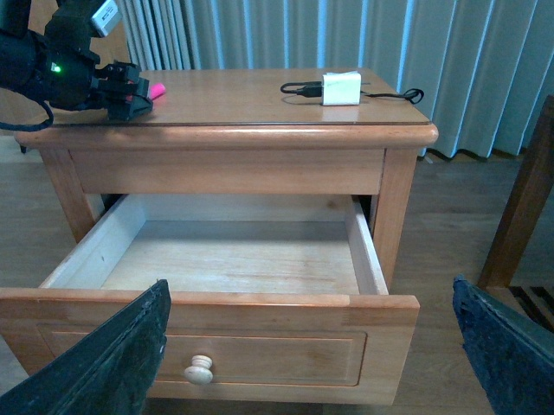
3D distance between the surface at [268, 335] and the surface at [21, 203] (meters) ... 1.375
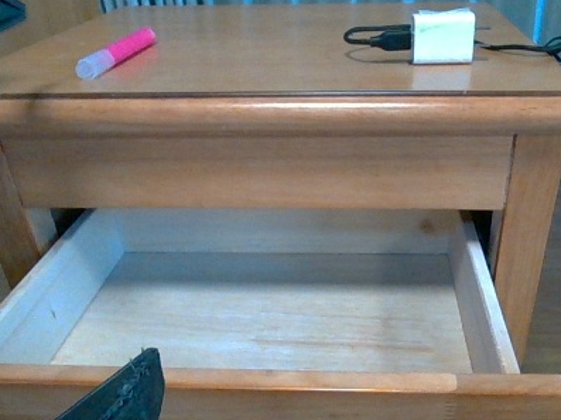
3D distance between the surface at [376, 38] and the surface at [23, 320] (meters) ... 0.338
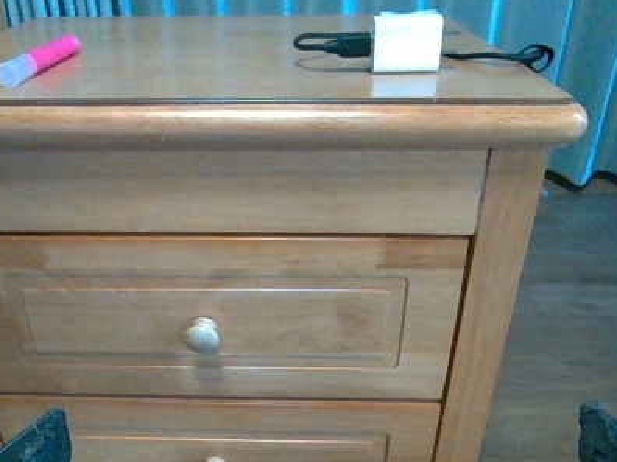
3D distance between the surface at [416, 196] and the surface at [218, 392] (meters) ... 0.220
